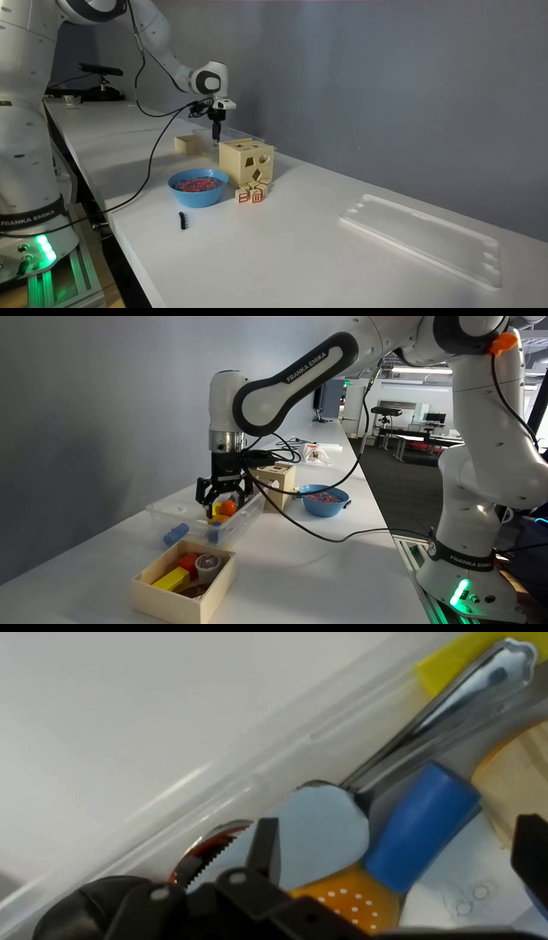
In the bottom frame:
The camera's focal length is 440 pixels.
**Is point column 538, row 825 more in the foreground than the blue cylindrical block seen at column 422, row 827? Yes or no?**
yes

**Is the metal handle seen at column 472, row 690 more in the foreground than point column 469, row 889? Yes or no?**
yes

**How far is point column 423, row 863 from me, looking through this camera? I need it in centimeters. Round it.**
Point column 423, row 863 has a depth from the camera of 21 cm.

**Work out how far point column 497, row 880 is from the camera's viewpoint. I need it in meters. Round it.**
The range from the camera to point column 497, row 880 is 0.24 m.

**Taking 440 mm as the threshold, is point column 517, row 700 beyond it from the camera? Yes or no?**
no

